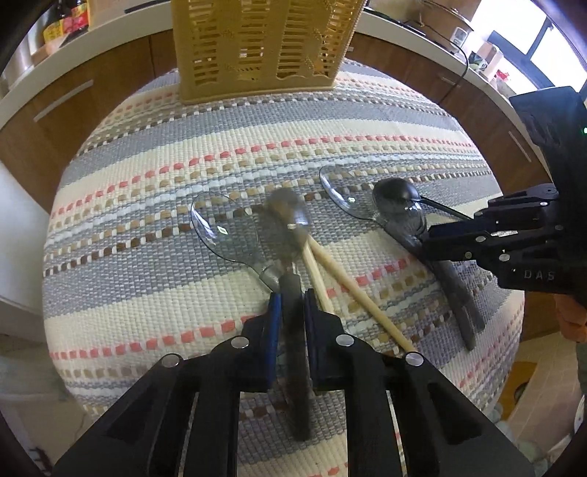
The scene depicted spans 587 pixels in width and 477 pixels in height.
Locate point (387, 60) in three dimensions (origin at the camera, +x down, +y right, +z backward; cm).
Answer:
(-43.0, 22.2, -36.3)

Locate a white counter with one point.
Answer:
(109,33)

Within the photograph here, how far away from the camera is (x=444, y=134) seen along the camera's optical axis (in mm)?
251

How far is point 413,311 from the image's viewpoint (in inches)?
5.61

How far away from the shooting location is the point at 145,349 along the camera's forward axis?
10.4 centimetres

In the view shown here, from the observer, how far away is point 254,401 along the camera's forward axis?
0.106 metres

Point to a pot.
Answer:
(447,18)

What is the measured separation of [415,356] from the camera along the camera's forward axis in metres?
0.067

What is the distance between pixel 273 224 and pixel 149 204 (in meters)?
0.093

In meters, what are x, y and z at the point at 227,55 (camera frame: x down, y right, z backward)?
(-0.172, -0.060, -0.147)

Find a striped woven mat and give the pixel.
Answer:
(146, 154)

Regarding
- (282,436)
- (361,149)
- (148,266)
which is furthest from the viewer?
(361,149)

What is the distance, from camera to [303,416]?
106 millimetres

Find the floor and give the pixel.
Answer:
(548,374)

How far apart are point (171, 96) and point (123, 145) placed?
3.28 inches

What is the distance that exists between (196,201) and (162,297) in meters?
0.069

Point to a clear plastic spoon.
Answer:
(222, 231)

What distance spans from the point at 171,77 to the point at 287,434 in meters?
0.380

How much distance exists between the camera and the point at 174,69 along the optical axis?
209 millimetres

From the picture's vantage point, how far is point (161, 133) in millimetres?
164

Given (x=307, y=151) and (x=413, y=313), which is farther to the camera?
(x=307, y=151)

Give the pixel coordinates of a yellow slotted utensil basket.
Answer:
[264, 44]
